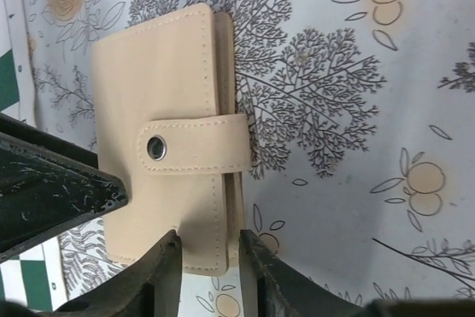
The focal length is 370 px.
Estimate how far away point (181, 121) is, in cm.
14.4
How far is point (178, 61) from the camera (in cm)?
14.6
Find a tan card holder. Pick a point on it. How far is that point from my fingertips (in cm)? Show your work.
Where the fingertips would meet: pixel (209, 238), depth ~ 14.9 cm
Tan card holder: pixel (172, 132), depth ~ 14.5 cm
Ahead = object depth - fingertip depth = 14.5 - 14.9 = -0.4 cm
Right of the fingertips ~ -1.5 cm
Down from the fingertips ~ -4.2 cm
Total distance = sqrt(ahead**2 + right**2 + down**2) = sqrt((-0.4)**2 + (-1.5)**2 + (-4.2)**2) = 4.5 cm
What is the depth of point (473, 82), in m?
0.102
